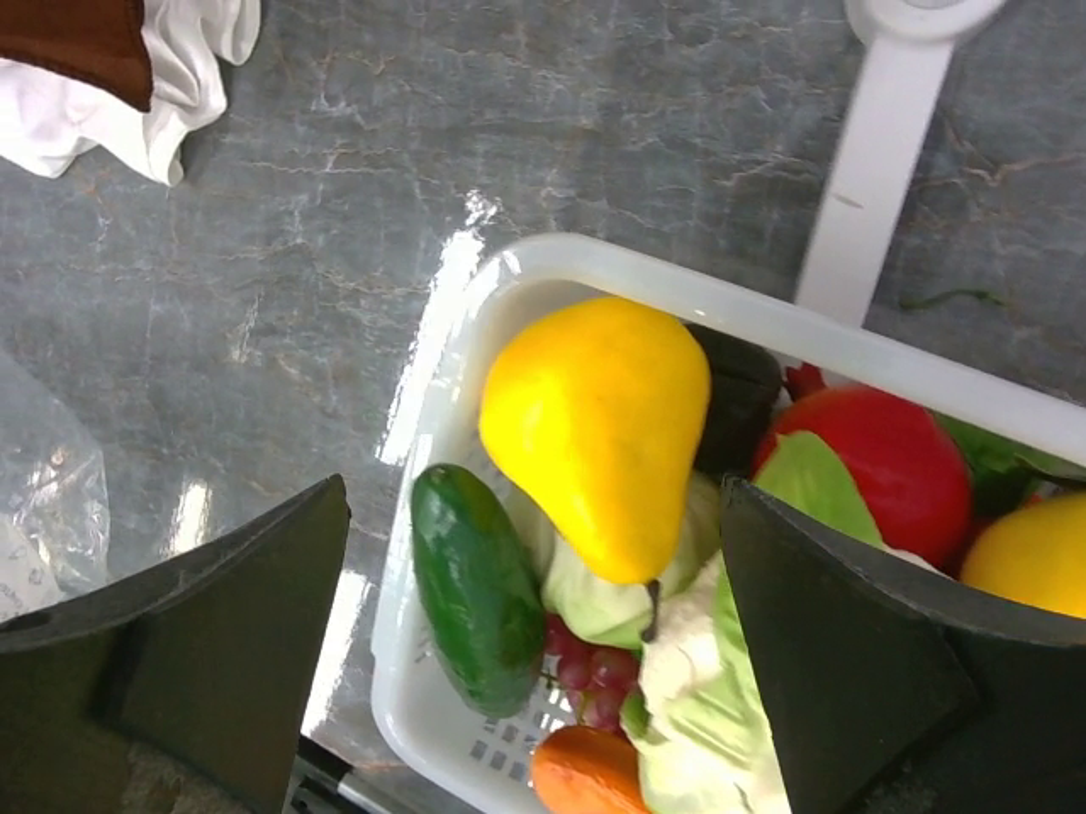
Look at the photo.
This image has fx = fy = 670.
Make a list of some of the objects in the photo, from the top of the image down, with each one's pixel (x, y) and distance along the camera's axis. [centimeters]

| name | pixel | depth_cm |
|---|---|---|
| white plastic utensil | [910, 44] | 25.3 |
| white cloth | [48, 119] | 37.6 |
| yellow fruit | [596, 409] | 19.3 |
| green leafy cabbage | [803, 472] | 18.5 |
| red tomato | [913, 480] | 21.9 |
| clear plastic bag | [53, 485] | 48.2 |
| yellow fruit | [1034, 555] | 18.6 |
| green cucumber | [477, 584] | 23.0 |
| red grape | [560, 641] | 32.3 |
| red grape | [616, 669] | 30.2 |
| red grape | [572, 670] | 30.7 |
| red grape | [603, 708] | 30.2 |
| green leafy cabbage | [698, 728] | 18.8 |
| white plastic basket | [482, 762] | 31.2 |

